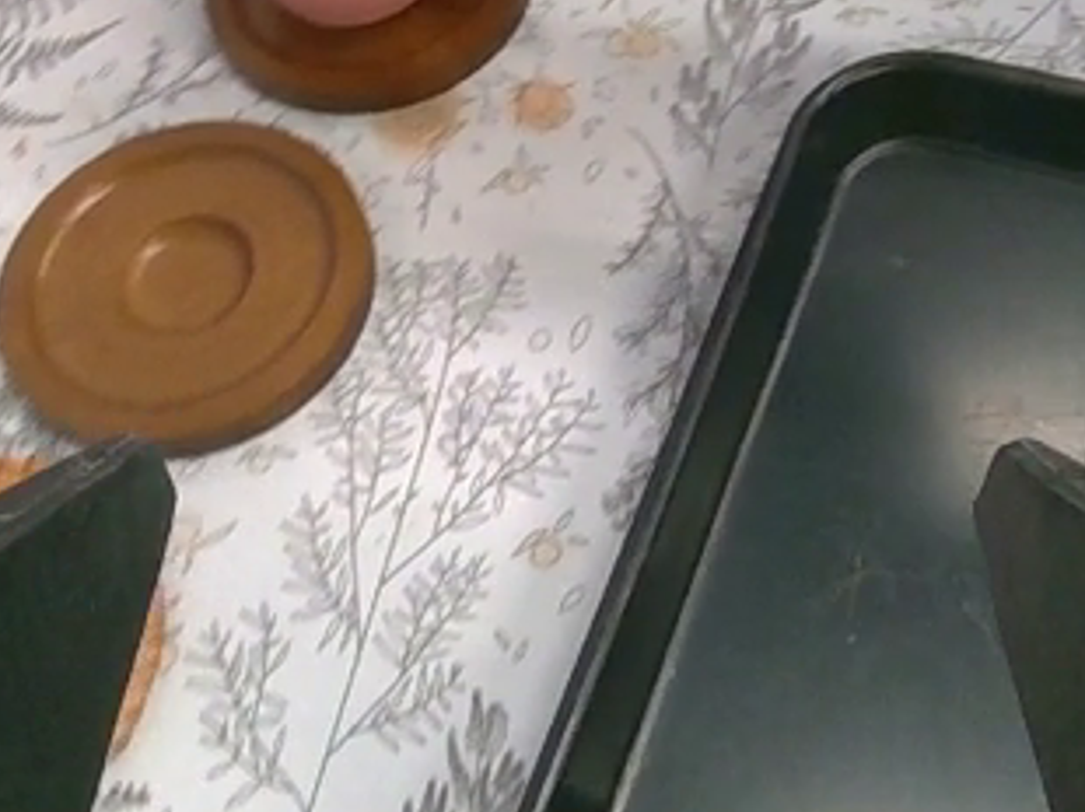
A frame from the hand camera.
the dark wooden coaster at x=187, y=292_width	0.107 meters.
